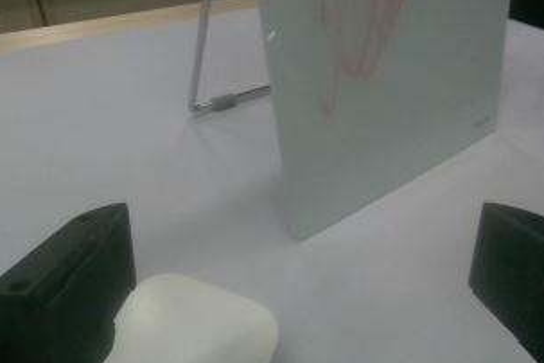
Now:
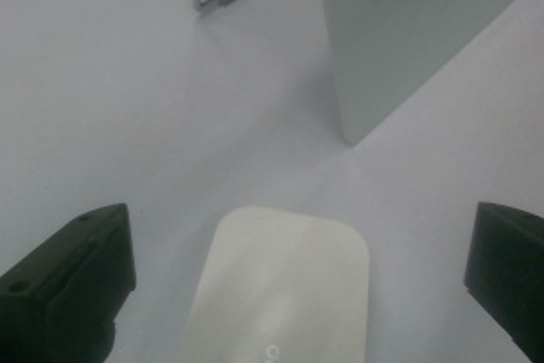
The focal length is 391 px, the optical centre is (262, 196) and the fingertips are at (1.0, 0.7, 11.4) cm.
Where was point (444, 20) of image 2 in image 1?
[400, 145]
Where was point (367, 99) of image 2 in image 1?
[316, 200]
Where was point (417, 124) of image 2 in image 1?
[367, 233]
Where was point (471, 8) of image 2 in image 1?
[428, 140]
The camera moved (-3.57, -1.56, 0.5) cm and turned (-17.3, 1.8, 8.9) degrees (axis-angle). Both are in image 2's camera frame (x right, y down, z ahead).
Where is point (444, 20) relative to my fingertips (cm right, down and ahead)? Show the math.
Same point in image 1: (400, 145)
Lens distortion: small
Without the rotation = (400, 145) rotated by (17.3, -1.8, -8.9) degrees = (379, -5)
Parallax in x = 379 − 444 = -65 px
Pixels from centre = 379 − 262 = 117 px
Depth = (focal length × move right − pixels from centre × move ahead) / parallax = (391 × (-3.57) − 117 × 0.5) / (-65) = (-1395.87 − 58.5) / (-65) = -1454.37 / (-65) = 22.4 cm
Right of the camera = (x − centre x) × depth / focal length = (444 − 262) × 22.4 / 391 = 10.4 cm
Down from the camera = (y − centre y) × depth / focal length = (20 − 196) × 22.4 / 391 = -10.1 cm
Offset = (right, down, depth) − fingertips = (10.4, -10.1, 22.4) − (1.0, 0.7, 11.4) = (9.4, -10.8, 11.0) cm
Between the fingers? no
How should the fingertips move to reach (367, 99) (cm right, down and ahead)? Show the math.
Same point in image 1: (316, 200)
Lens distortion: small
Without the rotation = (316, 200) rotated by (17.3, -1.8, -8.9) degrees = (296, 71)
Parallax in x = 296 − 367 = -71 px
Pixels from centre = 296 − 262 = 34 px
Depth = (focal length × move right − pixels from centre × move ahead) / parallax = (391 × (-3.57) − 34 × 0.5) / (-71) = (-1395.87 − 17) / (-71) = -1412.87 / (-71) = 19.9 cm
Right of the camera = (x − centre x) × depth / focal length = (367 − 262) × 19.9 / 391 = 5.3 cm
Down from the camera = (y − centre y) × depth / focal length = (99 − 196) × 19.9 / 391 = -4.9 cm
Offset = (right, down, depth) − fingertips = (5.3, -4.9, 19.9) − (1.0, 0.7, 11.4) = (4.3, -5.6, 8.5) cm
Between the fingers? no
